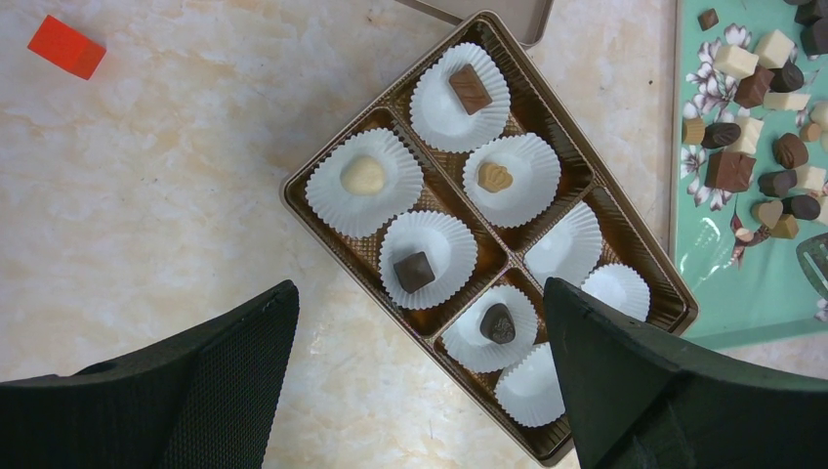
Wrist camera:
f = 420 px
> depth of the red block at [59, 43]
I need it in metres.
Roughly 0.263 m.
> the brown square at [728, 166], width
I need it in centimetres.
Roughly 4.4 cm.
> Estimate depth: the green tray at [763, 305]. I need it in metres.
Roughly 0.459 m.
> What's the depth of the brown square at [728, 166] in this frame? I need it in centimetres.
Roughly 40.5 cm.
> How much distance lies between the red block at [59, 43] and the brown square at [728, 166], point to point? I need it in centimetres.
Roughly 54.8 cm.
